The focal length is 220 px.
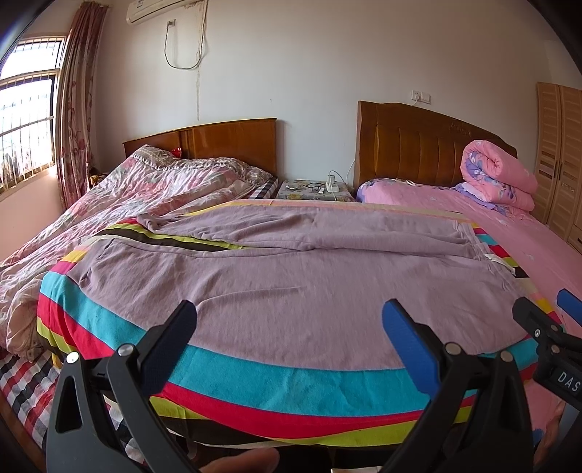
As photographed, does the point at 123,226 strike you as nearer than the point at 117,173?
Yes

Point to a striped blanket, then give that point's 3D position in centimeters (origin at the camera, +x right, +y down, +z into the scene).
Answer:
(254, 378), at (-3.9, 15.5, 21.2)

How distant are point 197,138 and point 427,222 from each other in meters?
1.725

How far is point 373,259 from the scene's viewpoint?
39.1cm

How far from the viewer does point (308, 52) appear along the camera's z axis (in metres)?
1.254

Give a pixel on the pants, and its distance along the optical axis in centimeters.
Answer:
(276, 262), 39.1 centimeters

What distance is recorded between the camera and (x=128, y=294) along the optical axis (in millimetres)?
291

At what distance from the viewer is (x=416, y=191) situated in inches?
48.90

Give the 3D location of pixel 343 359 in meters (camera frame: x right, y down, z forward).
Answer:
(0.061, 0.138, 0.227)

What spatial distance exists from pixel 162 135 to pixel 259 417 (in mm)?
2055

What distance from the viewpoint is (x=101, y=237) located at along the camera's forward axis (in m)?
0.434

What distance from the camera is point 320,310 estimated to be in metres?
0.296

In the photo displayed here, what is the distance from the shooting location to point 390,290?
320mm

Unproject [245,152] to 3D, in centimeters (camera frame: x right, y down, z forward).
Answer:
(-34.6, -67.0, 162.9)

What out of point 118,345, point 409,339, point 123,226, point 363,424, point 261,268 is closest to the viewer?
point 409,339

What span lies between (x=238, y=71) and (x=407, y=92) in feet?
4.389

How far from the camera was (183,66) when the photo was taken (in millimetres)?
1307

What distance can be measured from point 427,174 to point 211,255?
5.428ft

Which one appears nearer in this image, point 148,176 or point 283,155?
point 148,176
